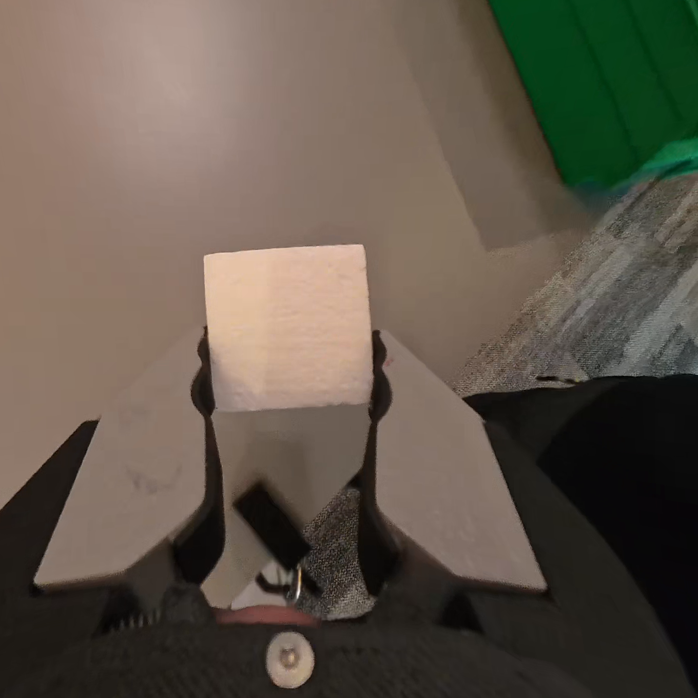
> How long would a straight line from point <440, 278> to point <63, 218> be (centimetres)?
Roughly 22.2 centimetres in a straight line.
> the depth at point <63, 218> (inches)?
Point <63, 218> sits about 7.7 inches away.
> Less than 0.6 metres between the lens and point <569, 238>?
yes
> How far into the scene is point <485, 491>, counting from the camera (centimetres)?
Looks like 7.9 centimetres.
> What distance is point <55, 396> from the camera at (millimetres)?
176 millimetres or so.
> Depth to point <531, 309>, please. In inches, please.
About 56.3 inches.
